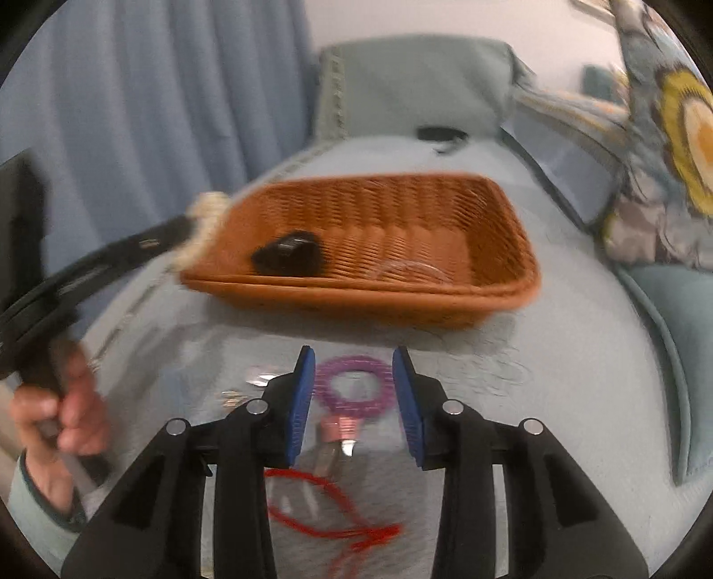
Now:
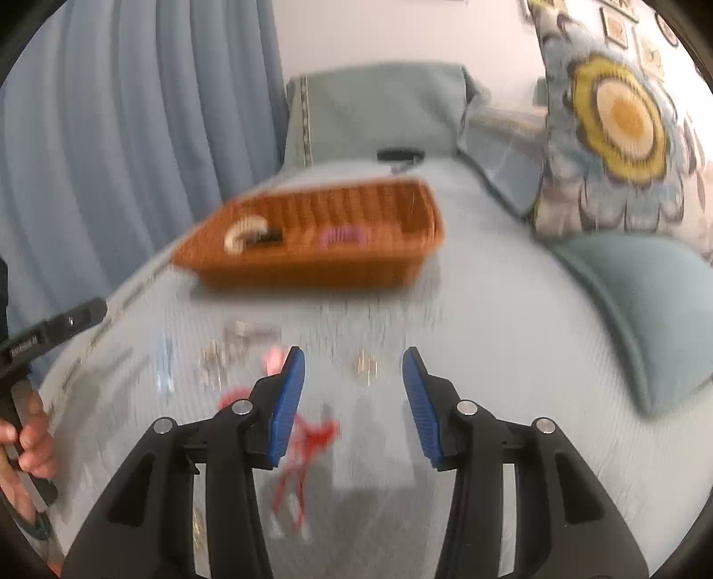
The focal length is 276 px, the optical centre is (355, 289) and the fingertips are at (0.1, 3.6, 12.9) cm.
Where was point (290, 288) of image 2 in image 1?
[330, 319]
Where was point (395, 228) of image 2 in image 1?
[458, 237]
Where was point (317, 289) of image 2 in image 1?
[364, 326]
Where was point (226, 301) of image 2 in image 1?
[248, 326]
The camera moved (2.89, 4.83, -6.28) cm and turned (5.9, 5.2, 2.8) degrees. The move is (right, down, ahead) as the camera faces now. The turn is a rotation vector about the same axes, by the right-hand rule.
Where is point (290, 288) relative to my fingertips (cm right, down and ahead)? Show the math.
In image 1: (330, 319)
Lens distortion: small
With the camera's turn undone = (330, 319) rotated by (-5.9, -5.2, -2.8) degrees = (306, 351)
Shift in y = 351 - 288 = 63 px
Pixels from centre = 351 - 289 = 62 px
Depth = (focal length * move down - pixels from centre * move ahead) / shift = (276 * 4.83 - 62 * (-6.28)) / 63 = (1333.08 - (-389.36)) / 63 = 1722.44 / 63 = 27.3 cm
Right of the camera: about -6.6 cm
Down from the camera: about -0.1 cm
From the fingertips = (right, down, depth) - fingertips = (-6.6, -0.1, 27.3) - (0.1, 3.6, 12.9) = (-6.7, -3.7, 14.4) cm
Between the fingers? no
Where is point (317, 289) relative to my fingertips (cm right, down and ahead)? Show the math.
In image 1: (364, 326)
Lens distortion: small
With the camera's turn undone = (364, 326) rotated by (-5.9, -5.2, -2.8) degrees = (341, 356)
Shift in y = 356 - 289 = 67 px
Pixels from centre = 356 - 289 = 67 px
Depth = (focal length * move down - pixels from centre * move ahead) / shift = (276 * 4.83 - 67 * (-6.28)) / 67 = (1333.08 - (-420.76)) / 67 = 1753.84 / 67 = 26.2 cm
Right of the camera = (x - centre x) * depth / focal length = (317 - 355) * 26.2 / 276 = -3.6 cm
Down from the camera = (y - centre y) * depth / focal length = (289 - 289) * 26.2 / 276 = 0.0 cm
From the fingertips = (right, down, depth) - fingertips = (-3.6, 0.0, 26.2) - (0.1, 3.6, 12.9) = (-3.7, -3.6, 13.3) cm
Between the fingers? no
